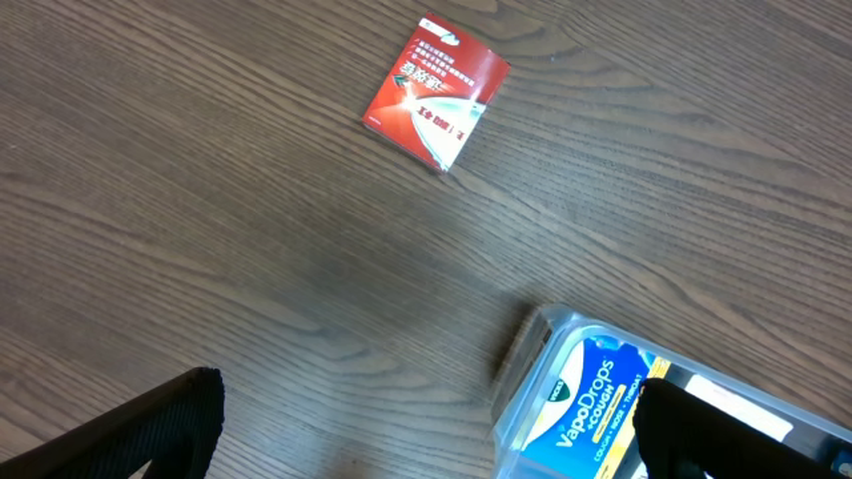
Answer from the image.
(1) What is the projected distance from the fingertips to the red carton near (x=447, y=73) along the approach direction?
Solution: About 24.2 centimeters
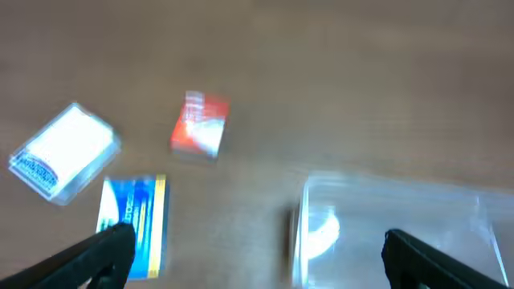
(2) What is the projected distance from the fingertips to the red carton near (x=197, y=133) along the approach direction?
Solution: About 27.5 centimeters
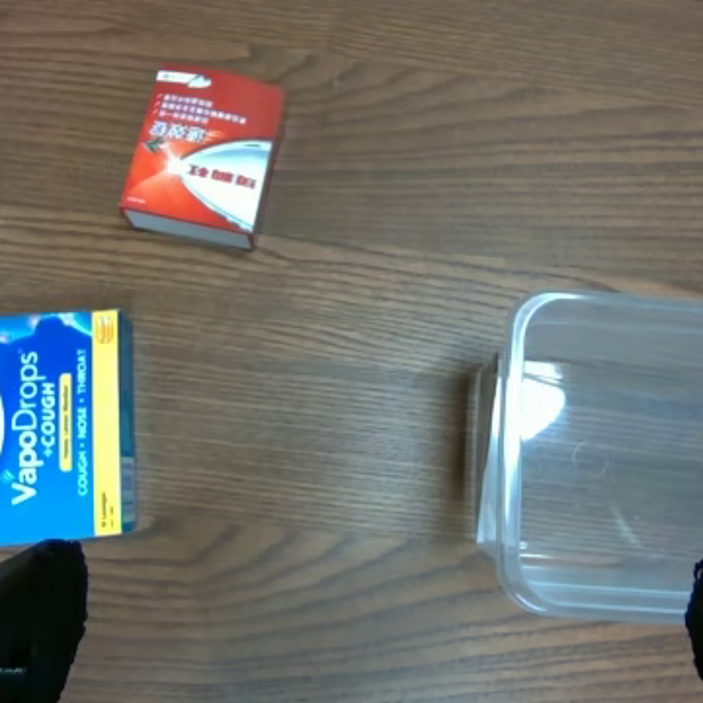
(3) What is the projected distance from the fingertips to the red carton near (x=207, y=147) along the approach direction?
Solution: About 27.8 centimeters
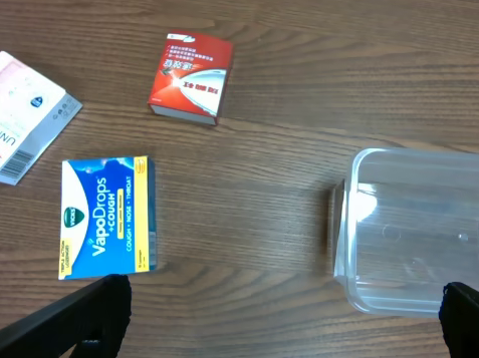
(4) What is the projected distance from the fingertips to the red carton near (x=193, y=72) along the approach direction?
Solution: About 27.8 centimeters
